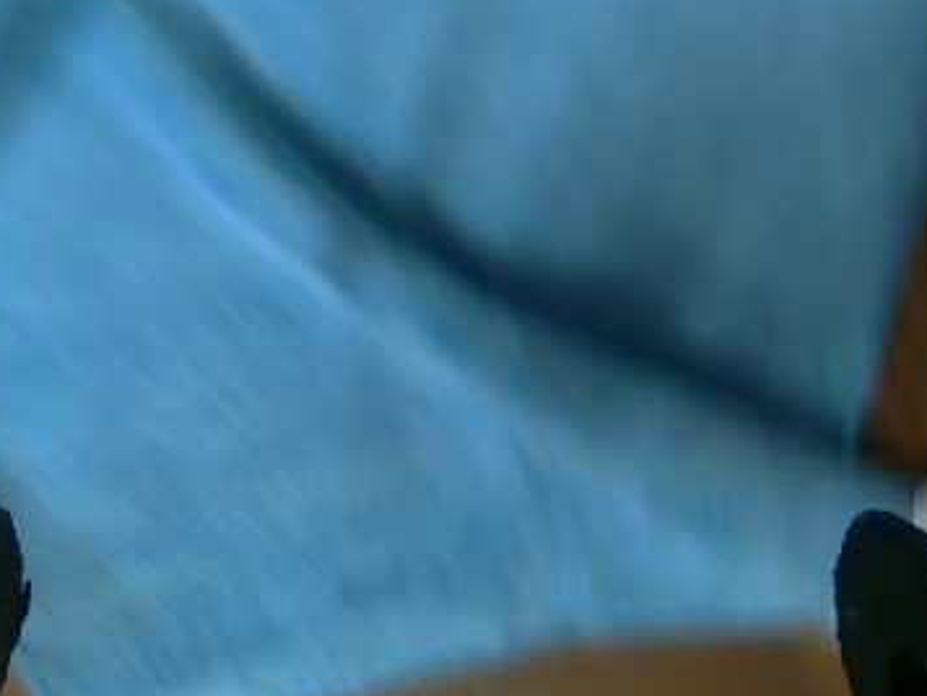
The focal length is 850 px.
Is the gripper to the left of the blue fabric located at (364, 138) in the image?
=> No.
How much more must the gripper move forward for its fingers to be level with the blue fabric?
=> 13.1 cm.
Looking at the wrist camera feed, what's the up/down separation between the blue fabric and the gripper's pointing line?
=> 1.4 cm up.
